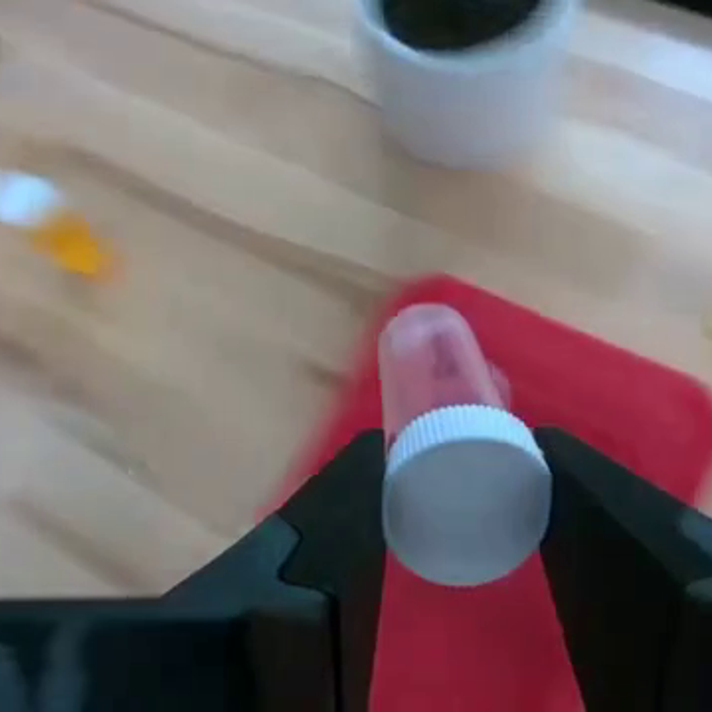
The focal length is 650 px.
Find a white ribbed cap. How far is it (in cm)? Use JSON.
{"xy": [467, 481], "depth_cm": 9.0}
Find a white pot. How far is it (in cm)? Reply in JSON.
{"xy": [467, 101], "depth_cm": 28.6}
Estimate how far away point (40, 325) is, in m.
0.330
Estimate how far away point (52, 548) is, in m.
0.288
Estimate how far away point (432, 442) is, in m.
0.089
